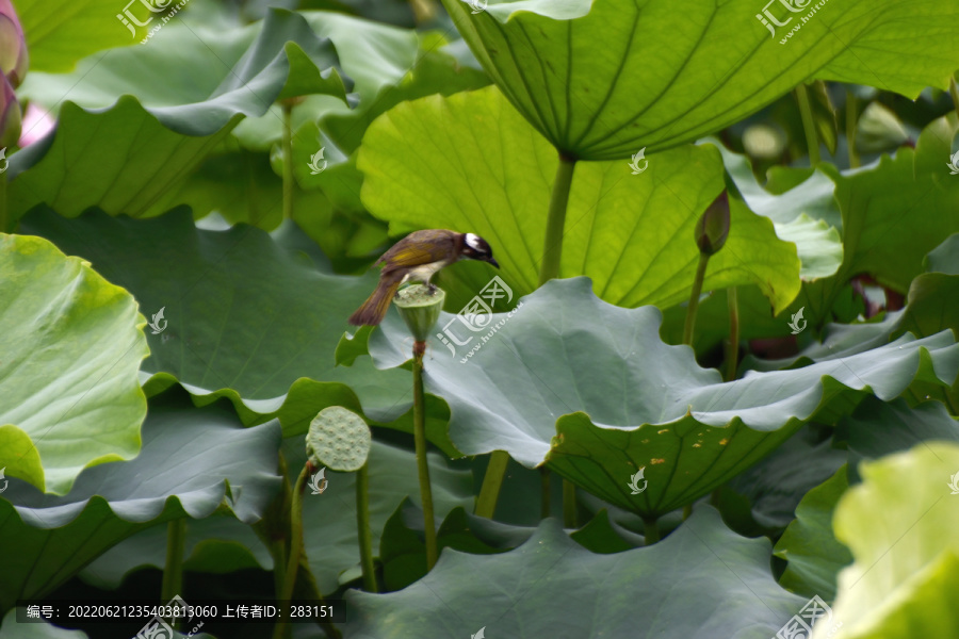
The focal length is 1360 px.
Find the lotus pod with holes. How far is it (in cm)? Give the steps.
Location: (338, 440)
Opposite edges: (317, 414), (361, 467)
Span in pixels = √((361 − 317)² + (467 − 414)²) = 69 px
True span ≈ 6.9 cm
Depth = focal length × true span / span in pixels = 1360 × 6.9 / 69 = 136.0 cm
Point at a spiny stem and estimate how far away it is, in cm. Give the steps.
Location: (423, 456)
Opposite edges: (415, 343), (432, 569)
Span in pixels = √((432 − 415)² + (569 − 343)²) = 227 px
True span ≈ 24.0 cm
Depth = focal length × true span / span in pixels = 1360 × 24.0 / 227 = 143.8 cm
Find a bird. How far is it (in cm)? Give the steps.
Location: (419, 266)
Opposite edges: (350, 316), (474, 233)
Span in pixels = √((474 − 350)² + (316 − 233)²) = 149 px
True span ≈ 16.3 cm
Depth = focal length × true span / span in pixels = 1360 × 16.3 / 149 = 148.8 cm
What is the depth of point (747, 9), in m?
1.611
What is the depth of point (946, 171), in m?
2.093
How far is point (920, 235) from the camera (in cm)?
213.1
